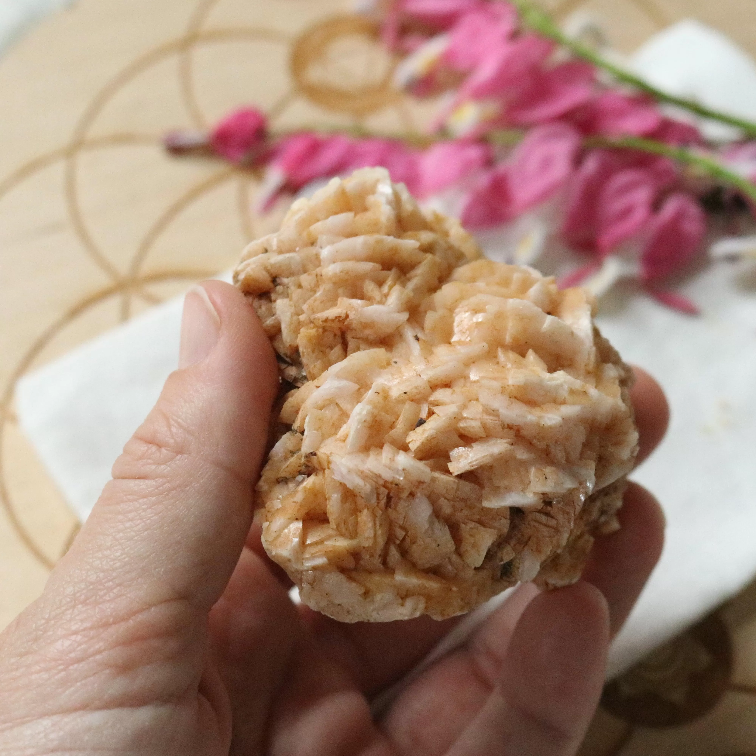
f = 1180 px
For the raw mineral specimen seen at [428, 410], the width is 2.8 in.
